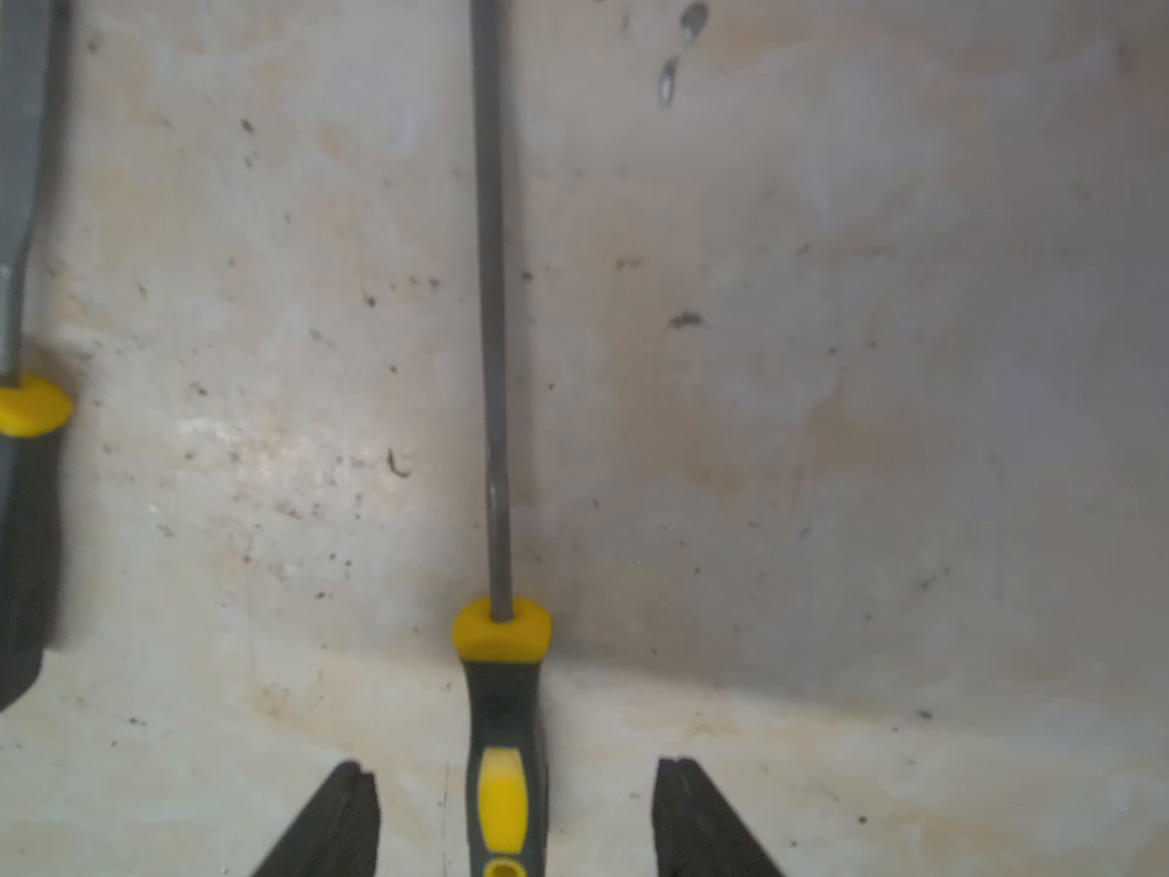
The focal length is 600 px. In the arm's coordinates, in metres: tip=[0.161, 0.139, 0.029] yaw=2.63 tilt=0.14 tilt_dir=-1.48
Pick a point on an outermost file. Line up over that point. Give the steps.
Outermost file: pixel (493, 383)
Where the gripper would land: (528, 709)
Error right in the image ≈ -0.006 m
Error up in the image ≈ 0.054 m
Image right, in the arm's axes = (cos(yaw), sin(yaw)) = (cos(2.63), sin(2.63)) = (-0.872, 0.490)
Image up, in the arm's axes = (-sin(yaw), cos(yaw)) = (-0.490, -0.872)
Move = error right · image right + error up · image up = -0.006 · (-0.872, 0.490) + 0.054 · (-0.490, -0.872) = (-0.021, -0.050) m
Goal = tip + move = (0.161, 0.139) + (-0.021, -0.050) = (0.140, 0.089) m
Length of the move = √((-0.021)² + (-0.050)²) = 0.054 m
Lined up before moving (within 0.02 m)? 0.054 ≥ 0.02, so no
